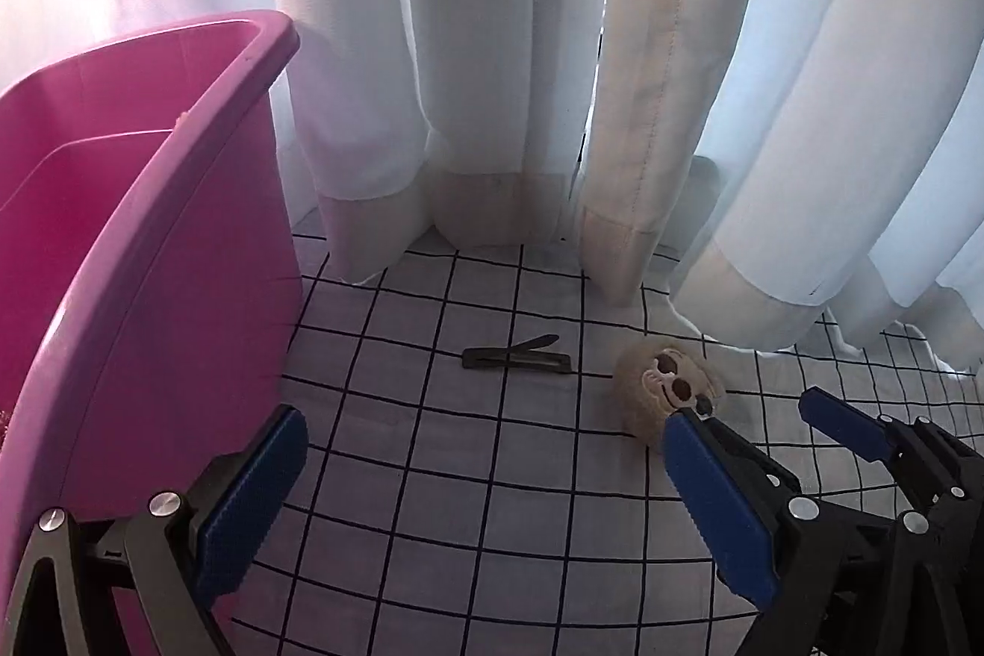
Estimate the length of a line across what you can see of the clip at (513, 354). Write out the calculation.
Actual size ≈ 6.8 cm
Endpoints: (461, 354), (567, 354)
Size in the image = 567 - 461 = 106 px
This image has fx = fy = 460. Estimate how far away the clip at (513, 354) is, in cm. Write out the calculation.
Depth = focal length × actual size / size in the image = 460 × 6.8 / 106 = 29.5 cm
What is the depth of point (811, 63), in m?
0.169
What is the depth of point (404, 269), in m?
0.323
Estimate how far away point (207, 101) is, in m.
0.122
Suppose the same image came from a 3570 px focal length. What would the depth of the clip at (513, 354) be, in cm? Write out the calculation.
Depth = focal length × actual size / size in the image = 3570 × 6.8 / 106 = 229.0 cm
